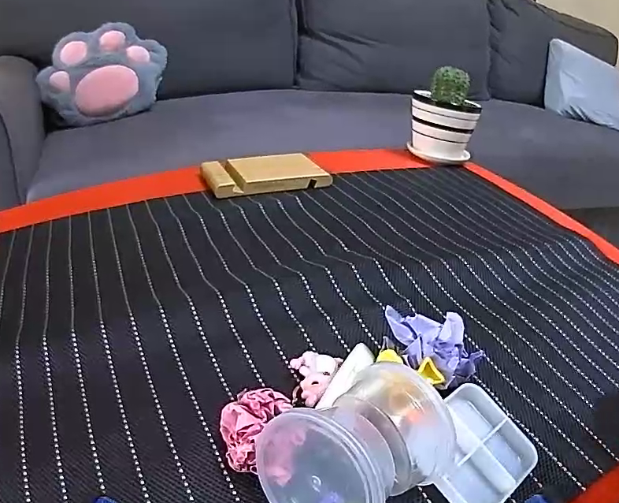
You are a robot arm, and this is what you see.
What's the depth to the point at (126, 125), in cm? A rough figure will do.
91 centimeters
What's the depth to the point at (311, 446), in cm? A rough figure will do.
17 centimeters
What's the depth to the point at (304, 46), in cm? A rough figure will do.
126 centimeters
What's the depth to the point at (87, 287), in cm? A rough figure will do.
34 centimeters
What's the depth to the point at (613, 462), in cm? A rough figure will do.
22 centimeters
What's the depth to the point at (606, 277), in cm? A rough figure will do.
41 centimeters
